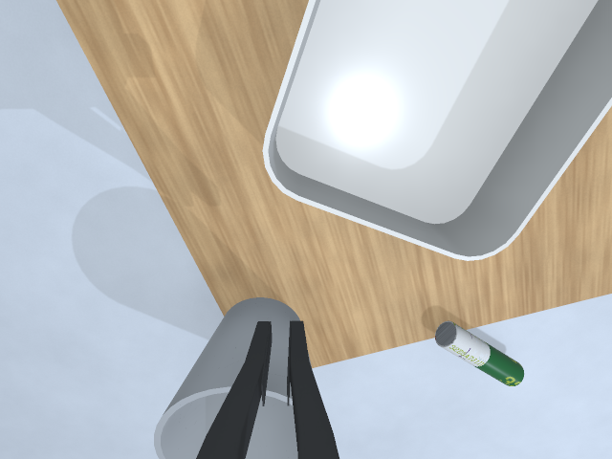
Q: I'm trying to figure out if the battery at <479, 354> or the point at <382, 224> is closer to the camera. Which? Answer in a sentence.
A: The nearer to the camera, of the battery at <479, 354> and the point at <382, 224>, is the point at <382, 224>.
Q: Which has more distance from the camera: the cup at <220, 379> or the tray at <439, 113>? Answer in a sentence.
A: In this photo, of the tray at <439, 113> and the cup at <220, 379>, the more distant one is the tray.
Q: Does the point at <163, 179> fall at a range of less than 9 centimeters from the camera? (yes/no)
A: No
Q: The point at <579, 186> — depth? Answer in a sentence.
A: From the viewpoint of this photo, the point at <579, 186> is 17.7 centimeters away.
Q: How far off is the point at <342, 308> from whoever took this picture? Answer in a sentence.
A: Looking through the camera, the point at <342, 308> is about 20.8 centimeters away.
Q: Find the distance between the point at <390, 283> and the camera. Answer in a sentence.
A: Looking through the camera, the point at <390, 283> is about 20.0 centimeters away.
